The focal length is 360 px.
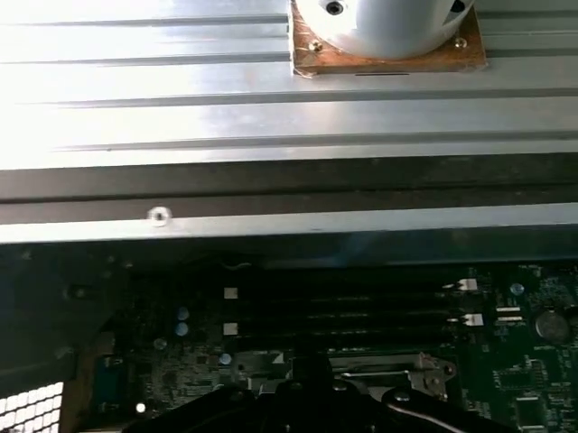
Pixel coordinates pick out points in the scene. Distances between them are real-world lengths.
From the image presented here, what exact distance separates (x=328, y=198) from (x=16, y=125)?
0.306m

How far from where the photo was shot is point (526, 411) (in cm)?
21.0

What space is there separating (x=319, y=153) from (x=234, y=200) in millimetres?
198

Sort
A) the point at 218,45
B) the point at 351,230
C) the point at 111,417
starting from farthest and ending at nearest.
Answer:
1. the point at 218,45
2. the point at 111,417
3. the point at 351,230

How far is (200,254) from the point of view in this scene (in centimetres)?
19.0

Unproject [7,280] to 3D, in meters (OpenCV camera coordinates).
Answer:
(-0.087, 0.019, 0.109)

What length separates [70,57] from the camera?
0.297 meters

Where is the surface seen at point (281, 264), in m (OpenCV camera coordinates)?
(-0.005, 0.028, 0.227)

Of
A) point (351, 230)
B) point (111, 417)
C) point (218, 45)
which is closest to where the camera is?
point (351, 230)

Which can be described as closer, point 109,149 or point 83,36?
point 109,149

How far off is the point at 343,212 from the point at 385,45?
0.238 m

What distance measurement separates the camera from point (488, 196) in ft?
0.288

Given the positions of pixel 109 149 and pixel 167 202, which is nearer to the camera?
pixel 167 202

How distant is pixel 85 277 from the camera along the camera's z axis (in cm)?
15.0

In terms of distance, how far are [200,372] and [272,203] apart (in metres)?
0.168

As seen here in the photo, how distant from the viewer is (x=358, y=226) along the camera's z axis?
0.086m

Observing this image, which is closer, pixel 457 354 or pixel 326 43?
pixel 457 354

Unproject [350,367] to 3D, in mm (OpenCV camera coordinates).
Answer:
(37, 89, 215)

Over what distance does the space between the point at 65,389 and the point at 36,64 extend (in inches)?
10.41

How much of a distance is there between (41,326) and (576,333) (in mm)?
289

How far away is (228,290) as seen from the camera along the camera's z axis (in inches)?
8.28

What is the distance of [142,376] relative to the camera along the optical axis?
214 mm

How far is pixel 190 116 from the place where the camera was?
0.282 m
